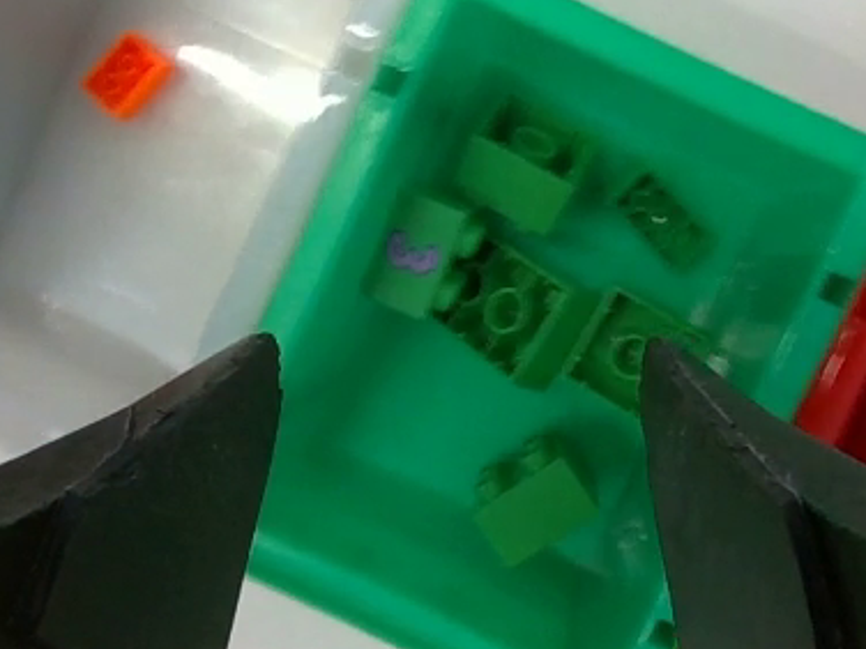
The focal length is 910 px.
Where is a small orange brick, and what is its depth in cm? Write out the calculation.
Position in the image: (130, 77)
Endpoints: (101, 106), (155, 47)
Size in pixels = √((155 − 101)² + (106 − 47)²) = 80 px
Real size ≈ 2.6 cm
Distance from the camera = focal length × real size / size in pixels = 910 × 2.6 / 80 = 29.6 cm
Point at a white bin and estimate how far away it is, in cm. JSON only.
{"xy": [12, 252], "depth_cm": 29.5}
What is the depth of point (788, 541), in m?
0.075
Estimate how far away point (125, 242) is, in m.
0.293
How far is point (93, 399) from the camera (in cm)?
27.2
